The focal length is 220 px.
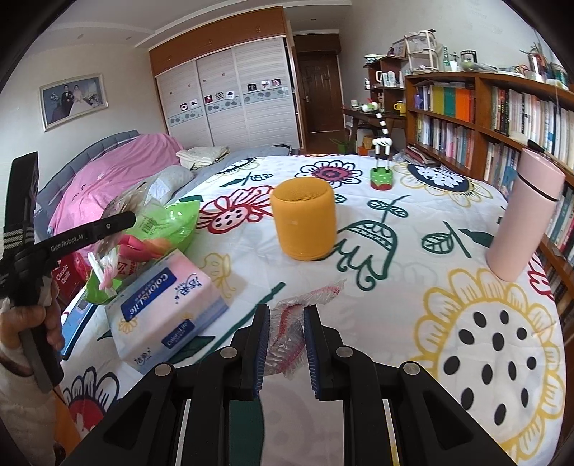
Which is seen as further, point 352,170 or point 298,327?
point 352,170

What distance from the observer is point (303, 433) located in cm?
12.5

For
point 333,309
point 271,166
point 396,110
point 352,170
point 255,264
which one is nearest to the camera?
point 333,309

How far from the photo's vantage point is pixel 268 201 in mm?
388

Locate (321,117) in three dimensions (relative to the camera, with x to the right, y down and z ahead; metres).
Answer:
(0.776, -3.201, 4.515)

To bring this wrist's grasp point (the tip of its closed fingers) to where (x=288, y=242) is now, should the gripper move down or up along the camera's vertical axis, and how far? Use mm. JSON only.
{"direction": "up", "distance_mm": 47}

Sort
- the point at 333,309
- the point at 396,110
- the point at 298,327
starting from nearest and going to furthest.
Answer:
1. the point at 298,327
2. the point at 333,309
3. the point at 396,110

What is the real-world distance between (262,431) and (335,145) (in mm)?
3945

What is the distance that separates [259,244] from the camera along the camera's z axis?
0.301 m

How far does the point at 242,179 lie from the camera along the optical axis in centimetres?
51.1

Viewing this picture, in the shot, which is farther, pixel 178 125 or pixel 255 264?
pixel 178 125

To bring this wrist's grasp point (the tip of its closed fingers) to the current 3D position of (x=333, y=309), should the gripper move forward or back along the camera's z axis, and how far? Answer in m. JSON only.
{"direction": "forward", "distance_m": 0.079}

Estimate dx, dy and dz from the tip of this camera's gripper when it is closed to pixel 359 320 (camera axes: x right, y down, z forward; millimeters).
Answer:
(66, 27, 64)

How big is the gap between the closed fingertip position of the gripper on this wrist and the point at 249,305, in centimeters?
10.8

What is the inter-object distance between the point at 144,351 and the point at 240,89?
3740 mm

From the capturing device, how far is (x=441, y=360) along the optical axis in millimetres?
143

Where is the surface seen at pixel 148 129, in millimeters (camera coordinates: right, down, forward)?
(-2217, -1943, 2585)

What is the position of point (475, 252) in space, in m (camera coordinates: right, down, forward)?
(0.255, 0.001, 0.221)

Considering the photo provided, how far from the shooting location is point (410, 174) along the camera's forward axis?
40.8cm

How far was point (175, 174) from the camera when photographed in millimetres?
1556

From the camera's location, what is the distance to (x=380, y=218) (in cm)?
30.6

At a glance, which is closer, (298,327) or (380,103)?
(298,327)

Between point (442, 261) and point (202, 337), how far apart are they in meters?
0.289

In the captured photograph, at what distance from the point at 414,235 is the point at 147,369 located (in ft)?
1.169

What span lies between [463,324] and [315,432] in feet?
0.559

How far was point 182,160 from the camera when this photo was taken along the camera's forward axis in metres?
2.016

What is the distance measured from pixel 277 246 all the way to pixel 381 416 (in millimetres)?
257
